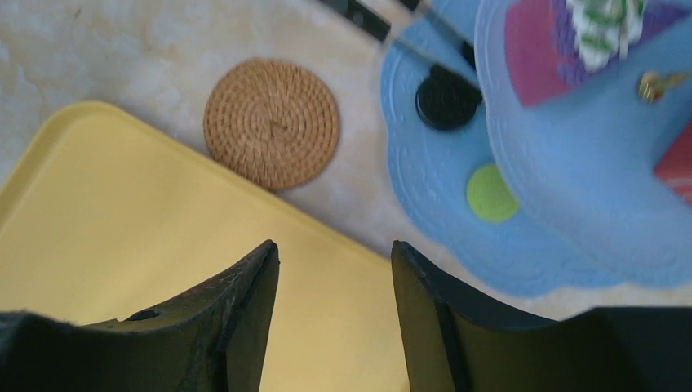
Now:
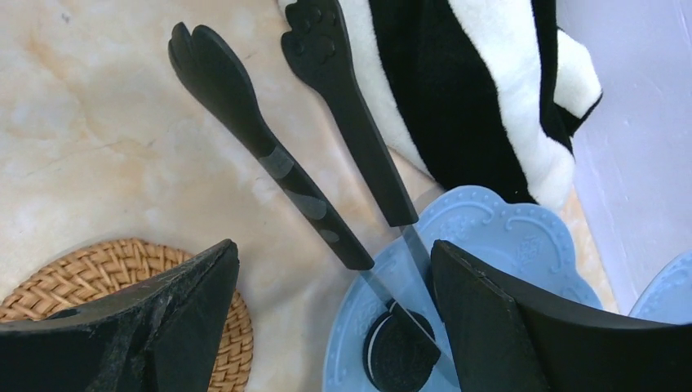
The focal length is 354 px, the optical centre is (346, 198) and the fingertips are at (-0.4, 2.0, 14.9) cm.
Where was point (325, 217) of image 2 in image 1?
[348, 6]
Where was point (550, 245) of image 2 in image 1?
out of view
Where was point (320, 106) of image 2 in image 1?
out of view
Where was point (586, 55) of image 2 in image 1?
out of view
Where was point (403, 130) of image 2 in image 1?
out of view
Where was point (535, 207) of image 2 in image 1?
out of view
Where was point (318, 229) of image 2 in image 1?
[350, 19]
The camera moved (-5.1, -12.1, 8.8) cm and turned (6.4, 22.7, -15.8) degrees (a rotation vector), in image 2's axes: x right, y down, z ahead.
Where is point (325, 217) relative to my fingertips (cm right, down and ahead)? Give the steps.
Match in image 1: (348, 6)
Lens distortion: small
Without the rotation = (348, 6) rotated by (-6.4, -22.7, 15.8) degrees = (255, 35)
Parallax in y = 35 - 217 = -182 px
Pixels from centre = 35 - 198 = -163 px
Depth = (focal length × move down - pixels from centre × move ahead) / parallax = (354 × (-12.1) - (-163) × 8.8) / (-182) = (-4283.4 - (-1434.4)) / (-182) = -2849 / (-182) = 15.7 cm
Right of the camera = (x - centre x) × depth / focal length = (325 - 346) × 15.7 / 354 = -0.9 cm
Down from the camera = (y - centre y) × depth / focal length = (217 - 198) × 15.7 / 354 = 0.8 cm
Offset = (right, down, depth) - fingertips = (-0.9, 0.8, 15.7) - (-0.4, 2.0, 14.9) = (-0.5, -1.2, 0.8) cm
Would the fingertips close on that exact spot? maybe
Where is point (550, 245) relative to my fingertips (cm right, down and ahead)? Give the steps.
Match in image 1: out of view, so can't triangulate
Depth ≈ 26.1 cm
Right of the camera ≈ 15.2 cm
Down from the camera ≈ 3.5 cm
Offset = (right, down, depth) - fingertips = (15.2, 3.5, 26.1) - (-0.4, 2.0, 14.9) = (15.6, 1.5, 11.2) cm
Would the fingertips close on that exact spot? no
